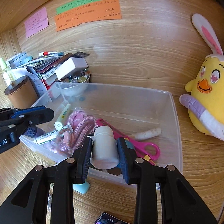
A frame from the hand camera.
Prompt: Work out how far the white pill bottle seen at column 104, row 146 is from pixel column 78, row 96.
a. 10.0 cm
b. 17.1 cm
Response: b.

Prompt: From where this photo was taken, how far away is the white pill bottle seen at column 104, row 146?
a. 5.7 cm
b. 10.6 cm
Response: b.

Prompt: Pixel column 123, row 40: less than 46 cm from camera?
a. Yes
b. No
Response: a.

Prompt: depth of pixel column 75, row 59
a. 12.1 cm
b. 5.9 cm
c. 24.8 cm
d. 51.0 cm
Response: c.

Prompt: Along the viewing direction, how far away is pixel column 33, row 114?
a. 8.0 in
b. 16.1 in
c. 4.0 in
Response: c.

